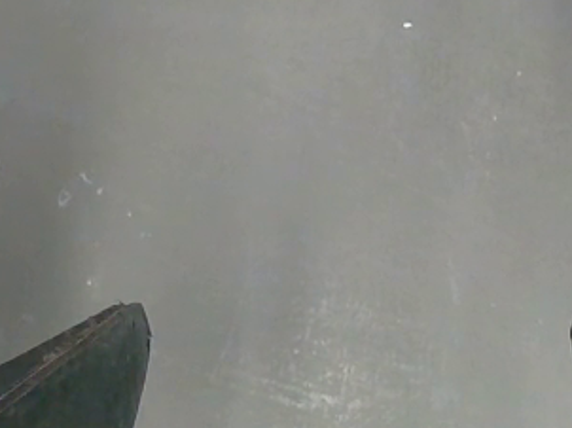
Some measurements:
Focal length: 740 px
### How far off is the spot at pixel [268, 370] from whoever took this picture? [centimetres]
Roughly 29.3 centimetres.

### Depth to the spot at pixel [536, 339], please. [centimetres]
It's roughly 33.8 centimetres from the lens.

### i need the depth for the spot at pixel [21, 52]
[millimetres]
275 millimetres.

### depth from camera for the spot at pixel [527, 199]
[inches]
Depth: 13.6 inches.

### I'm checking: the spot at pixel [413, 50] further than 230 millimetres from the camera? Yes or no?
Yes.

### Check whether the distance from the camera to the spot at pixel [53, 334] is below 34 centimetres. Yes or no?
Yes.

